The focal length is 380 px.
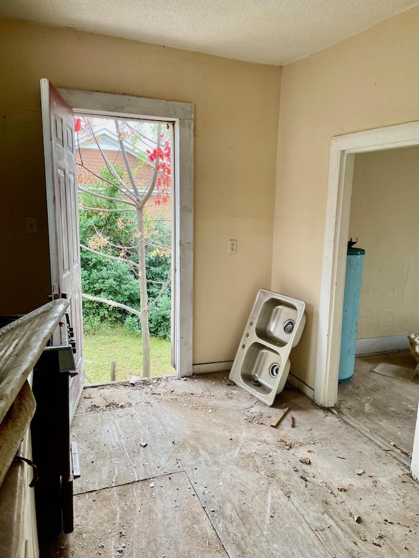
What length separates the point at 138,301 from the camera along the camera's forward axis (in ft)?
22.6

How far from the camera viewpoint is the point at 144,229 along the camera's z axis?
5.12 m

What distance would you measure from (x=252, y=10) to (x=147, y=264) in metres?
4.90

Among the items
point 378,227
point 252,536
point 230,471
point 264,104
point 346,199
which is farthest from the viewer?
point 378,227

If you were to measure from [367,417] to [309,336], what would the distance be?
0.69m

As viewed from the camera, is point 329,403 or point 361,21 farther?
point 329,403

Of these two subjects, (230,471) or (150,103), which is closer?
(230,471)

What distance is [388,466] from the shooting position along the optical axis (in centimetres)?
218

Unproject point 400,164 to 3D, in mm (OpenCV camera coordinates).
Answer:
(1814, -1089, 3568)

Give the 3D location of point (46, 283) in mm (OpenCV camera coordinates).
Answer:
(-1142, 32, 2637)

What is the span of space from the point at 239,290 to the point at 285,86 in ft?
5.63

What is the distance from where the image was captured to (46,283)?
2637 mm

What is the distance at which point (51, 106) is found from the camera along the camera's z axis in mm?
1973

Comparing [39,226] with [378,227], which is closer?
[39,226]

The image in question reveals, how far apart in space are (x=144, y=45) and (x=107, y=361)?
14.9ft

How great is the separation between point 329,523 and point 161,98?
2858mm

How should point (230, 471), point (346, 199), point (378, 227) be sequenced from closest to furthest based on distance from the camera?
point (230, 471) < point (346, 199) < point (378, 227)

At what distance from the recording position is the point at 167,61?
276 centimetres

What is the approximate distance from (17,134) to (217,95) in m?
1.49

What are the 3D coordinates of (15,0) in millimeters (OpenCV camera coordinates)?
(-1093, -1571, 2115)

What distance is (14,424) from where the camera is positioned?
33.1 inches

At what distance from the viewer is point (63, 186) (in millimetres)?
2277

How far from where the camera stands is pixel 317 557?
5.19 feet
